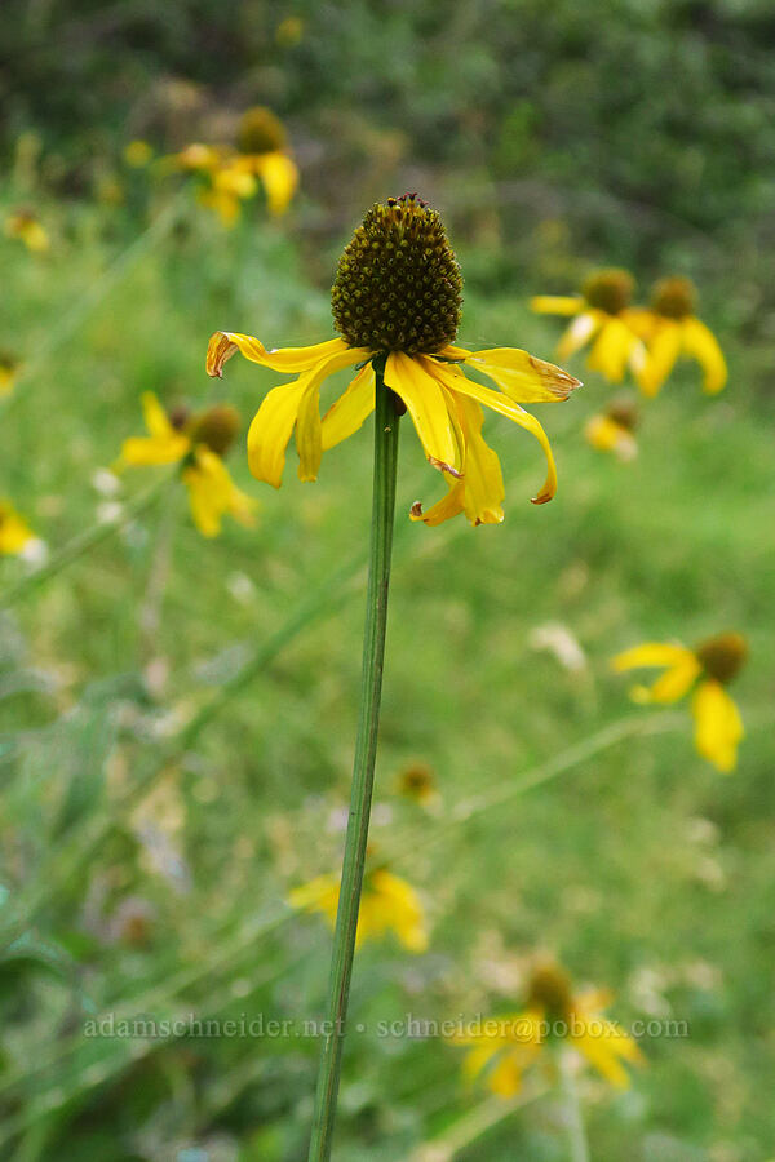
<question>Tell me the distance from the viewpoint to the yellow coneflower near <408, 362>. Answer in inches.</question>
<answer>roughly 10.9 inches</answer>
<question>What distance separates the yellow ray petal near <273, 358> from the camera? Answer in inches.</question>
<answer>roughly 10.9 inches</answer>
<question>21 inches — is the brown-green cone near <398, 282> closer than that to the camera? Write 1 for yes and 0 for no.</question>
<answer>1</answer>
